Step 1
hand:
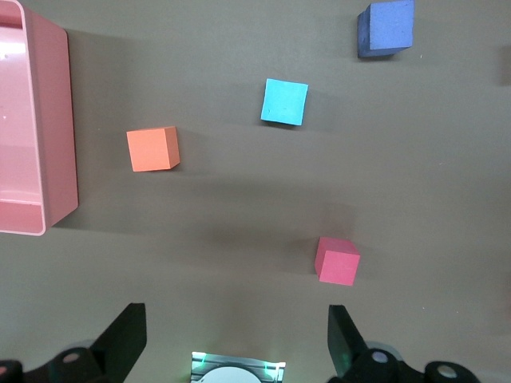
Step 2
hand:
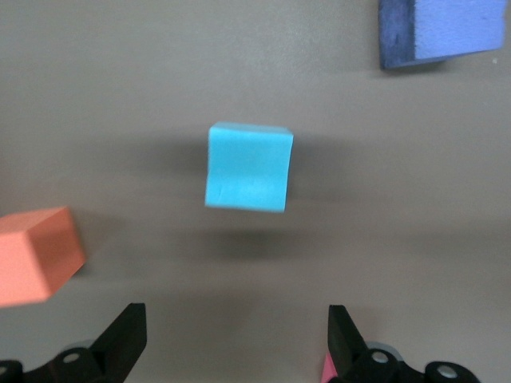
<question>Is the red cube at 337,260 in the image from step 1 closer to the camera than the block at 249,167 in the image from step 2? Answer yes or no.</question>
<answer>no</answer>
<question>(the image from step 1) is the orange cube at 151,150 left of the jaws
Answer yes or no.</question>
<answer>yes</answer>
